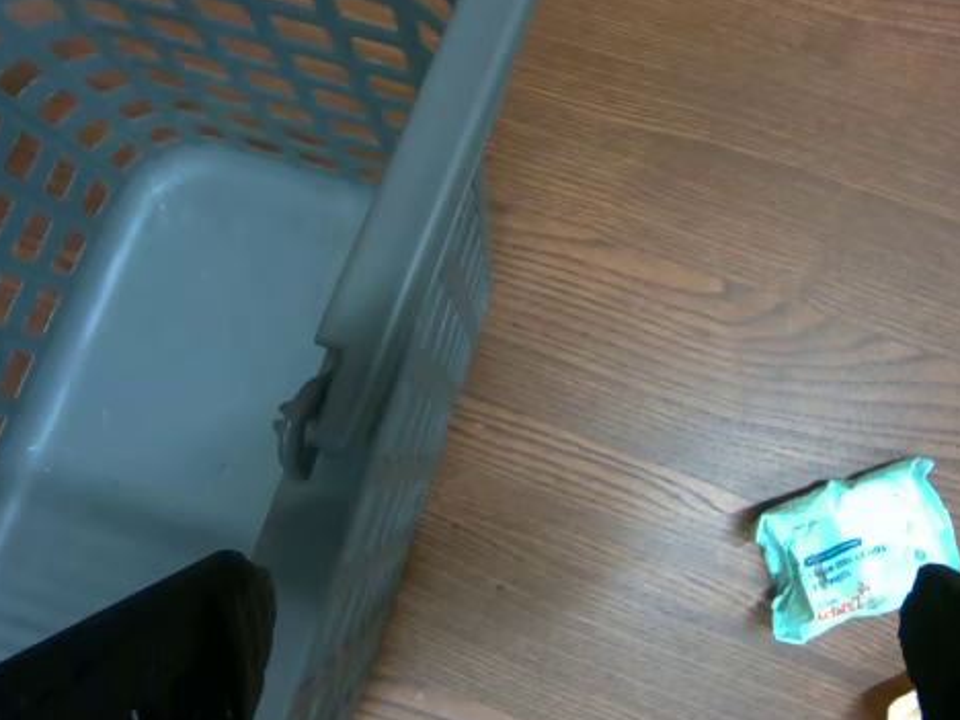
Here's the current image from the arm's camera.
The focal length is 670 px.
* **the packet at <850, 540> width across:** 0.074 metres.
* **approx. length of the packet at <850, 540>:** 0.105 metres.
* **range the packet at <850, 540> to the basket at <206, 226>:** 0.417 metres.
